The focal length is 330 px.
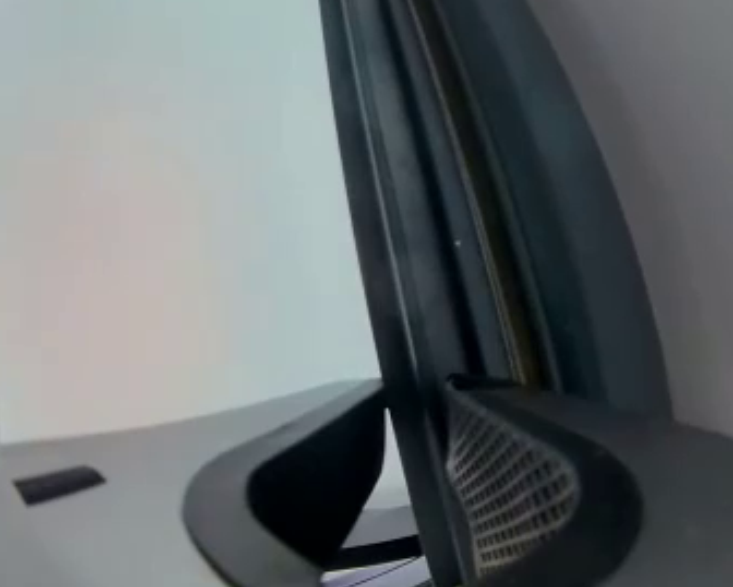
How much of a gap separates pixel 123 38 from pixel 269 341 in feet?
1.158

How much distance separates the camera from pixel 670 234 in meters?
0.144

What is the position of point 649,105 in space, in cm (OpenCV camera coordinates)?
(16.7, -10.3, 13.1)

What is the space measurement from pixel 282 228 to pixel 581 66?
238 mm

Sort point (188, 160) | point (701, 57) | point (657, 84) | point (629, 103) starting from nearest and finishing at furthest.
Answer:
point (701, 57) < point (657, 84) < point (629, 103) < point (188, 160)

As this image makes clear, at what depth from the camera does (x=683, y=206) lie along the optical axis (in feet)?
0.433

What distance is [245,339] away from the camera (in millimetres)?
228

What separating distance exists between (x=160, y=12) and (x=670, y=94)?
0.460m

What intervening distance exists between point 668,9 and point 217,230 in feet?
1.075

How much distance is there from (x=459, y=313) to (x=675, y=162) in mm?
161

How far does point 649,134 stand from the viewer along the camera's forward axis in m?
0.138

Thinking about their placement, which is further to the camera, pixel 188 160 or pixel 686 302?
pixel 188 160

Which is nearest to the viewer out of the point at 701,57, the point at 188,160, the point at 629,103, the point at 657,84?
the point at 701,57

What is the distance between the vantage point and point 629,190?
0.529ft

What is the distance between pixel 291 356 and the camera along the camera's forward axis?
0.220m

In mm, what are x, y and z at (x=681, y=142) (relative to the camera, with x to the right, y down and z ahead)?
(175, -75, 122)

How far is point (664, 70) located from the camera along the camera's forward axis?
0.114 m

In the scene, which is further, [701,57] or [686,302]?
[686,302]

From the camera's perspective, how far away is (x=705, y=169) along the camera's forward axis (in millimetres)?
114

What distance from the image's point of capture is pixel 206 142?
227 millimetres

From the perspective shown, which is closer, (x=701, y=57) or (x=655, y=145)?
(x=701, y=57)

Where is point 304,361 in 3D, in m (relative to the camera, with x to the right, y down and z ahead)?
(-0.040, 0.044, 0.218)

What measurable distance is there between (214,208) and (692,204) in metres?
0.309
